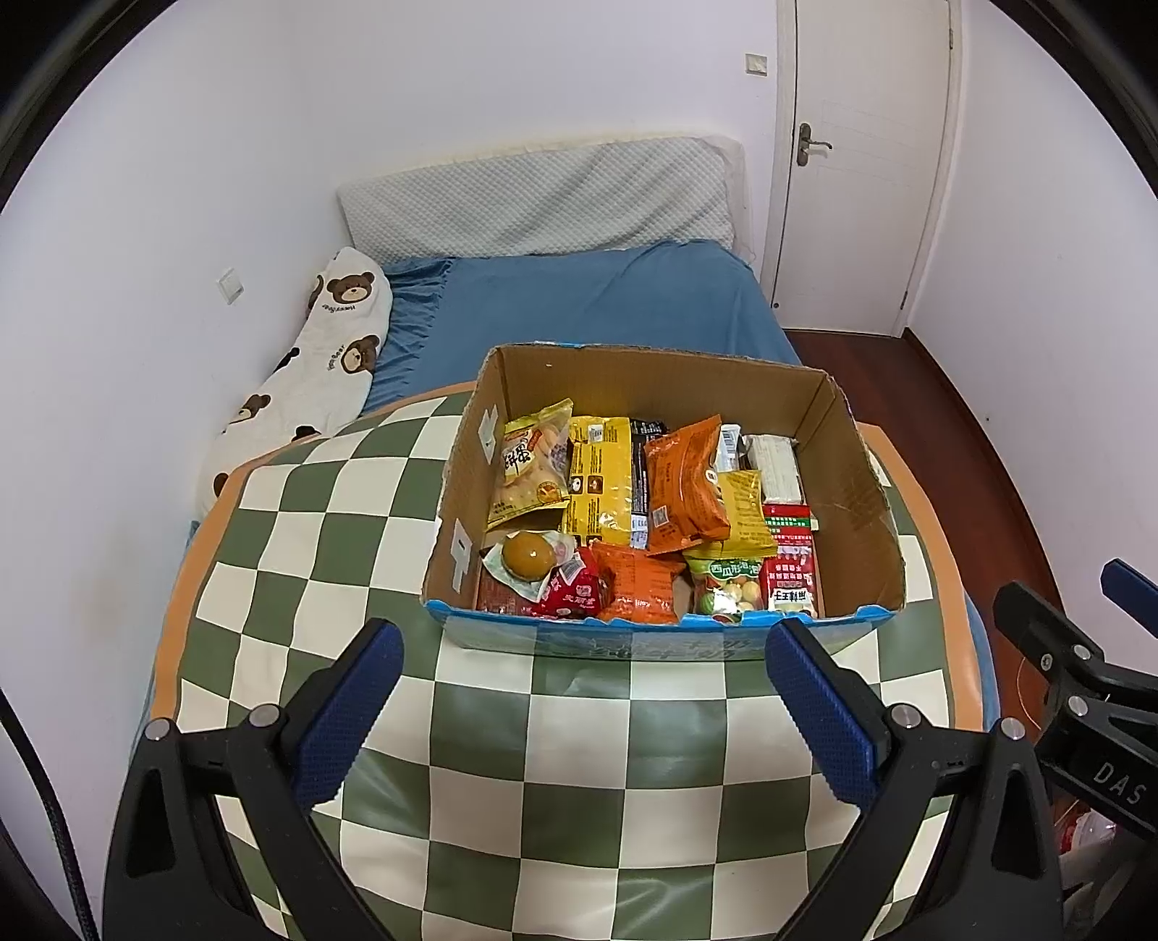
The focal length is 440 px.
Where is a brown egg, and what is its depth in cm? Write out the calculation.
Location: (528, 556)
Edges: (507, 538), (548, 572)
Size in the image = √((548 − 507)² + (572 − 538)²) = 53 px
True size ≈ 4.2 cm
Depth = focal length × true size / size in the image = 440 × 4.2 / 53 = 34.9 cm
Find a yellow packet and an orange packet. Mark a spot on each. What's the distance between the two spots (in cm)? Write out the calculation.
Yellow packet: at (597, 511), depth ≈ 37.0 cm
Orange packet: at (689, 514), depth ≈ 32.9 cm
Gap in the image plane ≈ 6.8 cm
Depth gap = 37.0 − 32.9 = 4.1 cm
Straight-line distance = √(gap in the image plane² + depth gap²) = √(6.8² + 4.1²) = 7.9 cm
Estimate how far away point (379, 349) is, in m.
1.196
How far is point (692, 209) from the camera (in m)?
1.372
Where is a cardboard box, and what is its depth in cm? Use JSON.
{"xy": [797, 403], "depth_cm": 41.3}
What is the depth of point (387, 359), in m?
1.182
